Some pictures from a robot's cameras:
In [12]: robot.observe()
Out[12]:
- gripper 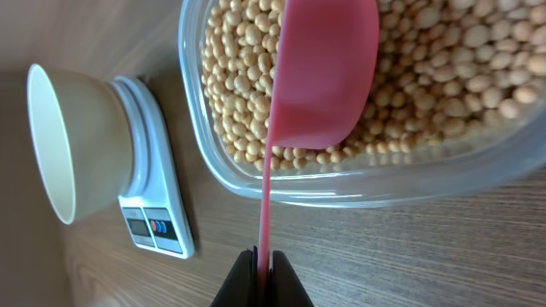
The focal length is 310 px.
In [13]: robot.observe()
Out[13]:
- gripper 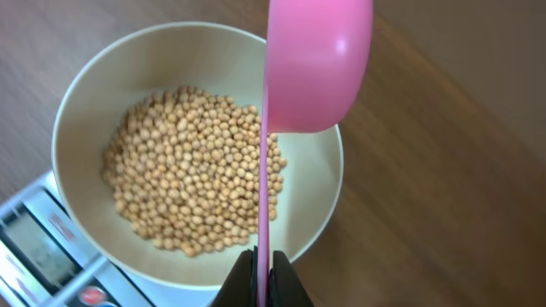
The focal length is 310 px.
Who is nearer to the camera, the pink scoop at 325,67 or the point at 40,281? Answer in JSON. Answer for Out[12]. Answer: {"estimate": "pink scoop at 325,67"}
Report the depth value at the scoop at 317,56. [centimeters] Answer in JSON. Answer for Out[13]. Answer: {"estimate_cm": 10.4}
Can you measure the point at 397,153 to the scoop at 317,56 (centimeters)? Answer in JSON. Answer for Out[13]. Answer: {"estimate_cm": 27.8}
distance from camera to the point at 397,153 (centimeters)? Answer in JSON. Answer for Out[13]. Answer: {"estimate_cm": 35.1}
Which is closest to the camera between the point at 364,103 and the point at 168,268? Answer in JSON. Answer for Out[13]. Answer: {"estimate": "point at 168,268"}
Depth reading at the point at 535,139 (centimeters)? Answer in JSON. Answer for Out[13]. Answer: {"estimate_cm": 40.8}
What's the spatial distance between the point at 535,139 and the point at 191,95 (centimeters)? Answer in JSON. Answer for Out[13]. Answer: {"estimate_cm": 43.4}
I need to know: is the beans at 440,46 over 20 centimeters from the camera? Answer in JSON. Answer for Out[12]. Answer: {"estimate": false}
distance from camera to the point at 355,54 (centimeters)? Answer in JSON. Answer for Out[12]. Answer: {"estimate_cm": 10.5}
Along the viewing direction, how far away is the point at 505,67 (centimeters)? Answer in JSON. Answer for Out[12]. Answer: {"estimate_cm": 10.2}
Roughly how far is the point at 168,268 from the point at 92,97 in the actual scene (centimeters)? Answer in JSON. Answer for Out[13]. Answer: {"estimate_cm": 11.2}
